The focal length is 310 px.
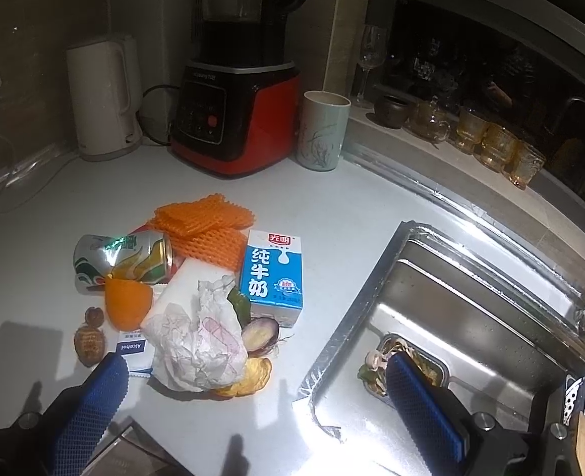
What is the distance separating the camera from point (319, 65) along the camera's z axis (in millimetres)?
556

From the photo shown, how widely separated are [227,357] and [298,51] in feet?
1.918

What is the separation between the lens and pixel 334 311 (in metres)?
0.355

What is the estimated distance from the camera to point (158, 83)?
0.534m

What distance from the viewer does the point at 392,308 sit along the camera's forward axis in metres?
0.606

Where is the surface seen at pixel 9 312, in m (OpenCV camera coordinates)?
(-0.357, 0.087, 0.266)

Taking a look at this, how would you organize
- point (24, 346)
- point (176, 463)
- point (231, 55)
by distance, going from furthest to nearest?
point (231, 55) > point (24, 346) > point (176, 463)

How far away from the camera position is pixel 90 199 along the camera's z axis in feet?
1.465

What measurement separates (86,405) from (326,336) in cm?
28.6

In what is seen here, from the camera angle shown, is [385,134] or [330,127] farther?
[385,134]

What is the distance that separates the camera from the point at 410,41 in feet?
1.912

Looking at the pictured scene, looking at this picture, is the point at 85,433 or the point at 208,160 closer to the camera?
the point at 85,433

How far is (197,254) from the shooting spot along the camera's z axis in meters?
0.355

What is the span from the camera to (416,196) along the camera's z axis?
58.2 centimetres

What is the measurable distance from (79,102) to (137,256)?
16.08 inches

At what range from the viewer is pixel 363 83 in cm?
66.5

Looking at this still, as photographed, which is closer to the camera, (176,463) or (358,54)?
(176,463)

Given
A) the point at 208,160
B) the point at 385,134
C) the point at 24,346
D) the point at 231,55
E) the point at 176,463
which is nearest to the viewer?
the point at 176,463

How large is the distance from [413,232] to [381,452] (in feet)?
1.187

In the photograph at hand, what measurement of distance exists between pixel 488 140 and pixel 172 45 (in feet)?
2.192

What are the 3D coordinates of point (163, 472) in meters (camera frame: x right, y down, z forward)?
(-0.111, 0.209, 0.203)

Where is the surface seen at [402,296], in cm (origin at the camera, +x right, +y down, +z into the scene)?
(21.9, 11.1, 58.4)

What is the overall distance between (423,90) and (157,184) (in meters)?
0.613
